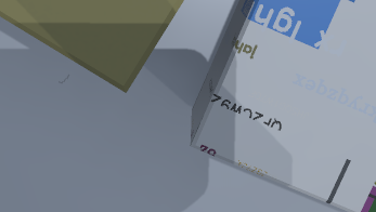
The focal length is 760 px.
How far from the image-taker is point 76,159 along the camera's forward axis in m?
0.19

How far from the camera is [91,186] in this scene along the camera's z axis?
0.20 meters

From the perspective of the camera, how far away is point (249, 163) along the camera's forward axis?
154 millimetres

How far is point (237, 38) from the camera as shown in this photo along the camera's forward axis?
150 mm

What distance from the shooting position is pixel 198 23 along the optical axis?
7.36 inches

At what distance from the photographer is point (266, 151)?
0.504ft
